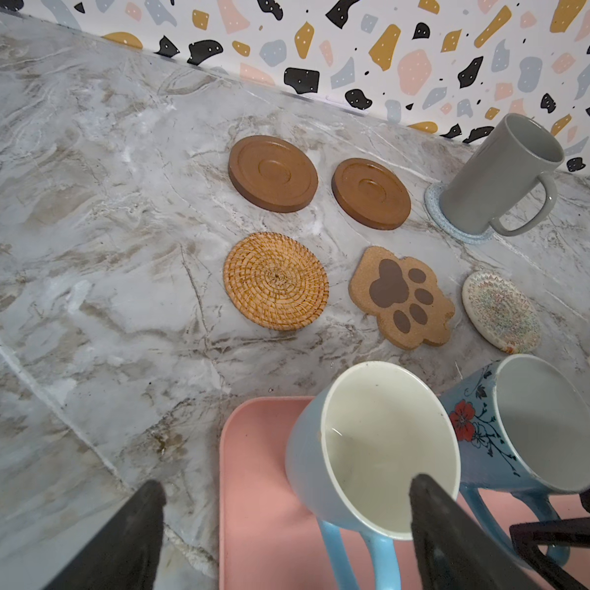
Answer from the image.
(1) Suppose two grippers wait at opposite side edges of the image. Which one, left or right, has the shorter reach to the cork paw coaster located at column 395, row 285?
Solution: Right
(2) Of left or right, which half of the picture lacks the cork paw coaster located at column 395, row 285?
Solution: Left
